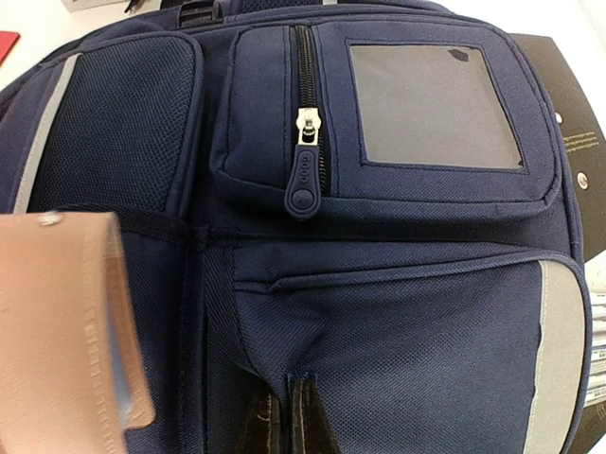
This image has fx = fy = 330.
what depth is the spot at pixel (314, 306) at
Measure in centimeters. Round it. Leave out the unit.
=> 12
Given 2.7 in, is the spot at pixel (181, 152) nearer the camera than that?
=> no
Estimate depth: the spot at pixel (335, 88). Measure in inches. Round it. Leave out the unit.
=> 6
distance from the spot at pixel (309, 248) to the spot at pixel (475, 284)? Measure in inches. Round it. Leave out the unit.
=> 3
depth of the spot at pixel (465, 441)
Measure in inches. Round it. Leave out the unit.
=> 4
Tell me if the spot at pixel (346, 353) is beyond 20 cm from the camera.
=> no
